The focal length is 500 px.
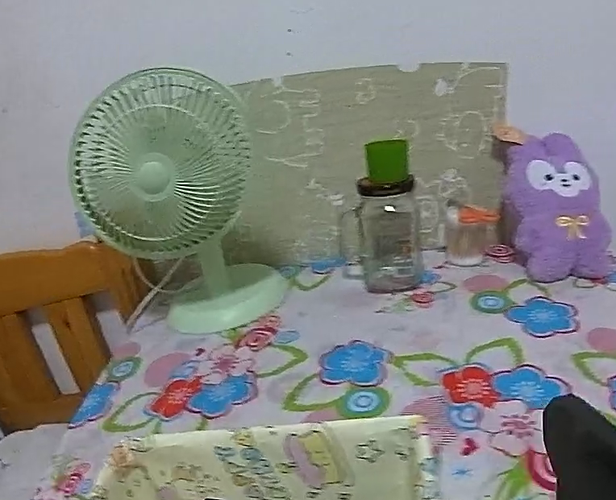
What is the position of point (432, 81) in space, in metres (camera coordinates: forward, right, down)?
(0.668, 0.161, -0.246)

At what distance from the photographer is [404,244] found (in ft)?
1.99

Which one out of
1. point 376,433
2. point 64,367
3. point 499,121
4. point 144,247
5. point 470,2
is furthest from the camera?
point 64,367

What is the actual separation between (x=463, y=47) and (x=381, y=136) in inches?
6.90

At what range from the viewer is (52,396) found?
884 millimetres

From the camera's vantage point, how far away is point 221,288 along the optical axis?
663 millimetres

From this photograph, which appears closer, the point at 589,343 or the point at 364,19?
the point at 589,343

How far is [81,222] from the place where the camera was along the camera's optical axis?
780mm

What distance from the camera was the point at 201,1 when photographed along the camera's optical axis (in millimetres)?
652

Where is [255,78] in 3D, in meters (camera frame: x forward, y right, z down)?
(0.690, -0.087, -0.248)

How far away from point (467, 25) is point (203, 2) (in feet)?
1.22

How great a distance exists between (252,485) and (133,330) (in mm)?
446

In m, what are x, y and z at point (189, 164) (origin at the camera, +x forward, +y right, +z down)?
(0.506, -0.125, -0.091)

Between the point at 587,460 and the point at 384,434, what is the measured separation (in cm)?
19.8

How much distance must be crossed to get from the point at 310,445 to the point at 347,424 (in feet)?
0.08

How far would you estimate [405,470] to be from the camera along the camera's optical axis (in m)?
0.26

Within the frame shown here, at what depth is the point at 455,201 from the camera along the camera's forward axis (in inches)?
28.47

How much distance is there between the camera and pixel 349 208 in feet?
2.44

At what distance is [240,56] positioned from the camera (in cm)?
67.9

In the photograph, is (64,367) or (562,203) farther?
(64,367)

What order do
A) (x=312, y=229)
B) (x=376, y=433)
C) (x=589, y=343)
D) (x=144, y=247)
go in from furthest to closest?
(x=312, y=229)
(x=144, y=247)
(x=589, y=343)
(x=376, y=433)

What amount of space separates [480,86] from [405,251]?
0.28 metres

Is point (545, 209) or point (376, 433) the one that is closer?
point (376, 433)
